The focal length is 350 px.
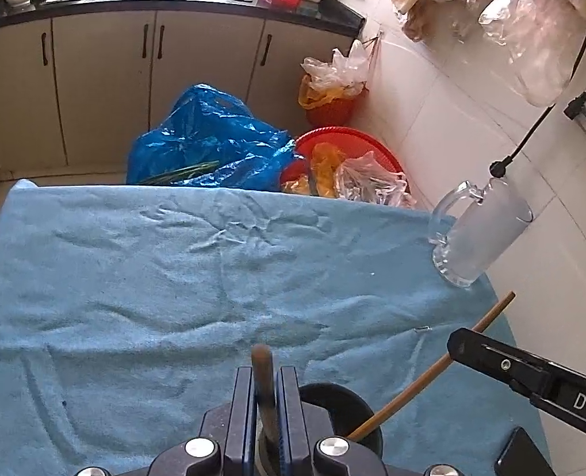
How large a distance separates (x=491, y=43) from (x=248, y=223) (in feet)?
2.20

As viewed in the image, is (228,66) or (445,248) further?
(228,66)

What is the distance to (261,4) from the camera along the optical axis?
1042 mm

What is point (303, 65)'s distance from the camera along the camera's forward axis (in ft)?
3.47

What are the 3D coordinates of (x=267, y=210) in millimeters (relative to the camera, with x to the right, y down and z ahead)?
(-32, -36, 453)

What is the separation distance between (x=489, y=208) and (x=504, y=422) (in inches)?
10.76

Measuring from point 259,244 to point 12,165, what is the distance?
146.1 centimetres

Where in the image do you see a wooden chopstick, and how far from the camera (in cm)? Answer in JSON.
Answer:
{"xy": [262, 386], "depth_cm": 10.9}

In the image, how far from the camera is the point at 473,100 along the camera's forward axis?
2.240ft

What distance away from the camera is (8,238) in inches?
12.25

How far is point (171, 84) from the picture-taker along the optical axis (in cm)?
115.9

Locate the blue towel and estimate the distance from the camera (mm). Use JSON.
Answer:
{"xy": [156, 277], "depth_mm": 343}

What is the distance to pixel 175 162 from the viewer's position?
2.246 ft

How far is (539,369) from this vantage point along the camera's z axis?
113 mm

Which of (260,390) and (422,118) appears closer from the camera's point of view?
(260,390)

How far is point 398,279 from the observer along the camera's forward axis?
0.45 meters

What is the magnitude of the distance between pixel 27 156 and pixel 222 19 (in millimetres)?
981

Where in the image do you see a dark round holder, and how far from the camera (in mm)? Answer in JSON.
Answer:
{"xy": [341, 407], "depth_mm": 216}

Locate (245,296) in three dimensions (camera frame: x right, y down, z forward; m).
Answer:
(-0.049, 0.061, 0.360)
